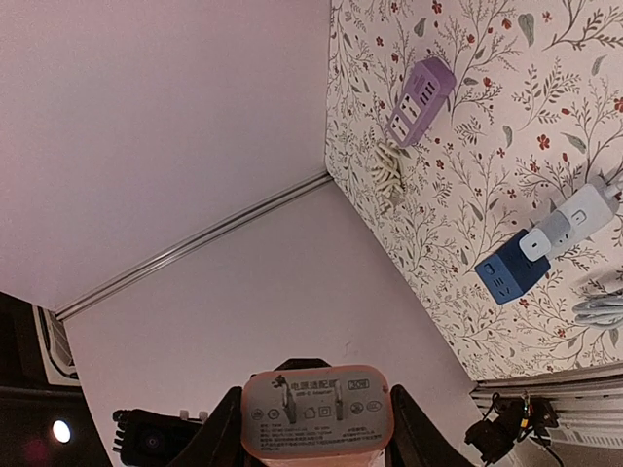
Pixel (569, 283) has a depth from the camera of 0.324 m.
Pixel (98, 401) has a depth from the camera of 0.700 m.
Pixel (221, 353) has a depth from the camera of 0.774 m.
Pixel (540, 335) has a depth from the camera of 0.408 m.
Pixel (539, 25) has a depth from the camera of 0.218 m.
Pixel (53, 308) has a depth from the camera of 0.767 m.
